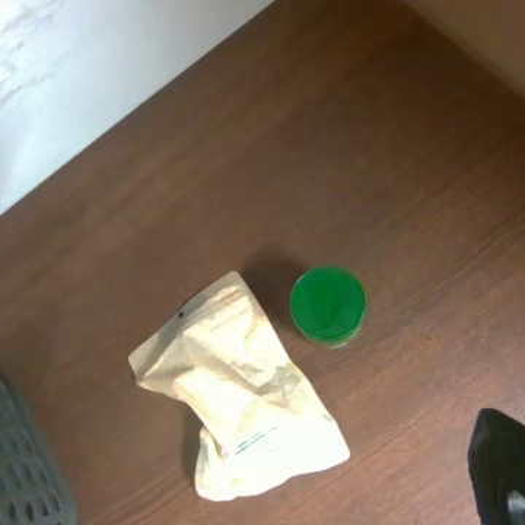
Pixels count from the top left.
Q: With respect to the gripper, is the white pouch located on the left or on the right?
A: Left
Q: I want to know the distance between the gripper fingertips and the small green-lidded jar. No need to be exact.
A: 33 cm
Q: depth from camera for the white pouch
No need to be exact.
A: 47 cm
